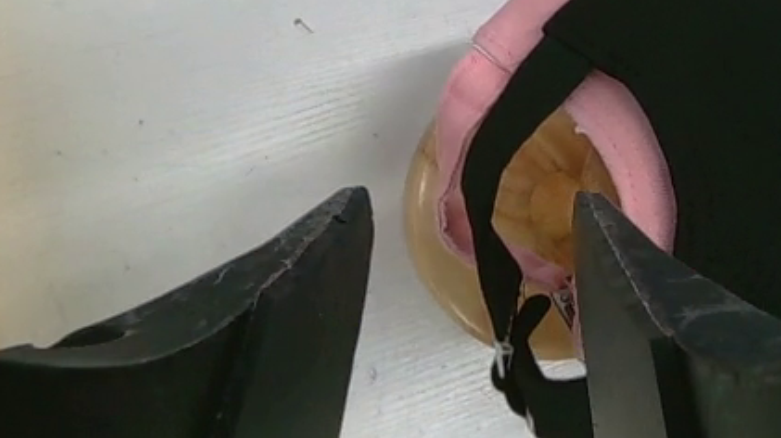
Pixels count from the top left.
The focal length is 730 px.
> Quick check: fingertips to the pink hat, along the approach axis, how far?
A. 1.1 centimetres
B. 2.0 centimetres
C. 3.5 centimetres
C
> Tell me whether the pink hat sits left of the fingers.
A. No
B. Yes
A
